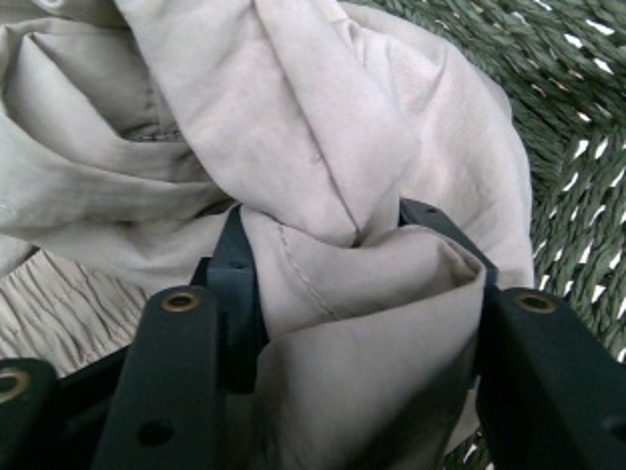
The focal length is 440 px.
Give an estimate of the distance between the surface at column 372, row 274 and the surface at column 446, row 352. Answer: About 18 millimeters.
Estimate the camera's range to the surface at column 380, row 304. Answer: Roughly 77 millimeters.
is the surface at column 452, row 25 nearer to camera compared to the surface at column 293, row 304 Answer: nope
